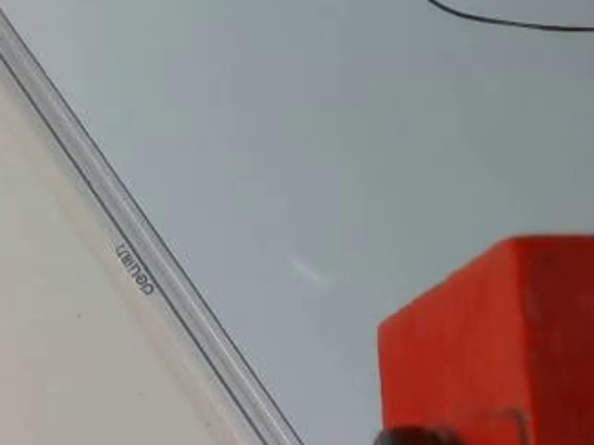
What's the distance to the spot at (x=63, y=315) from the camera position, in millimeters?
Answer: 392 millimeters
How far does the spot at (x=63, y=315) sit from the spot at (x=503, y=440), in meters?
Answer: 0.305 meters
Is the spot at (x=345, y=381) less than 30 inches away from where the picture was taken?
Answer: yes
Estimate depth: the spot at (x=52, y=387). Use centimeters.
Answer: 38.2 centimeters
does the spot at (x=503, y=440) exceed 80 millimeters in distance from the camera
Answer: yes
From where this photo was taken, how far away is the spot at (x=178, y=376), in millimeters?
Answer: 384 millimeters
